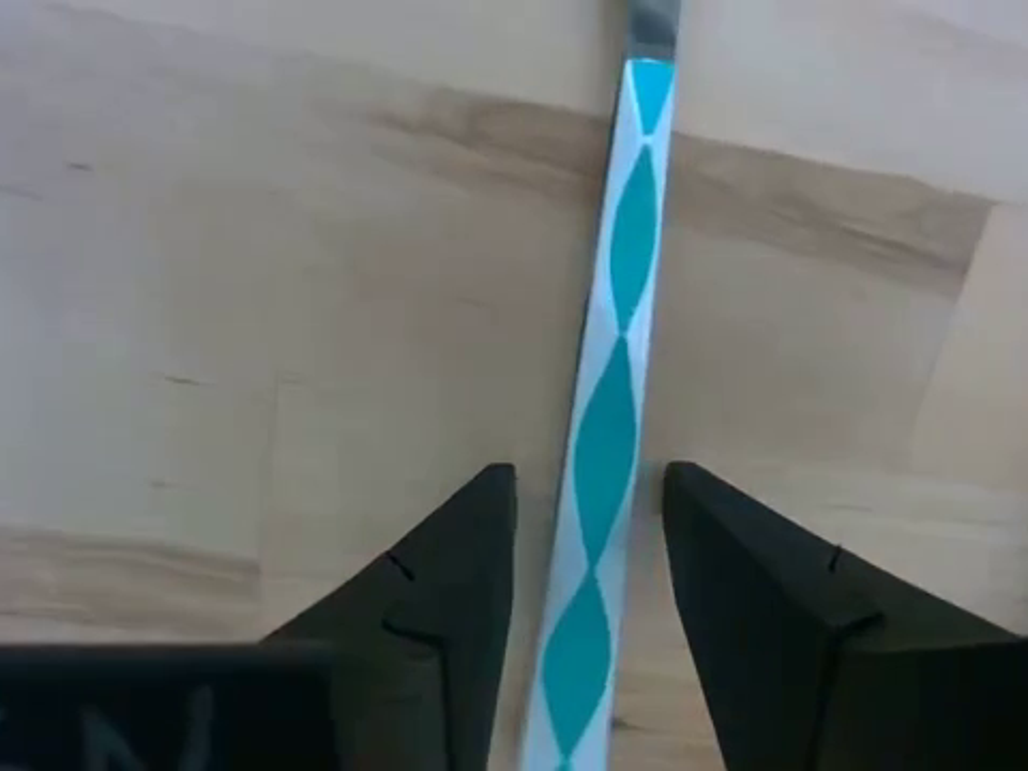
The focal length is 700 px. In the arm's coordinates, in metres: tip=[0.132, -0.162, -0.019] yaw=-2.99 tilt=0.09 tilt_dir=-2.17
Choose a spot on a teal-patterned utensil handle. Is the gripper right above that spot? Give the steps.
Teal-patterned utensil handle: pixel (611, 407)
Going straight down, the gripper lands at: (608, 503)
Gap right in the image ~ -0.001 m
Gap up in the image ~ 0.019 m
Image right, in the arm's axes = (cos(yaw), sin(yaw)) = (cos(-2.99), sin(-2.99)) = (-0.989, -0.151)
Image up, in the arm's axes = (-sin(yaw), cos(yaw)) = (0.151, -0.989)
Move = gap right * image right + gap up * image up = -0.001 * (-0.989, -0.151) + 0.019 * (0.151, -0.989) = (0.004, -0.019) m
Target = tip + move = (0.132, -0.162) + (0.004, -0.019) = (0.136, -0.181) m
Length of the move = sqrt(0.004**2 + (-0.019)**2) = 0.019 m
Lined up (within 0.02 m)? 0.019 < 0.02, so yes
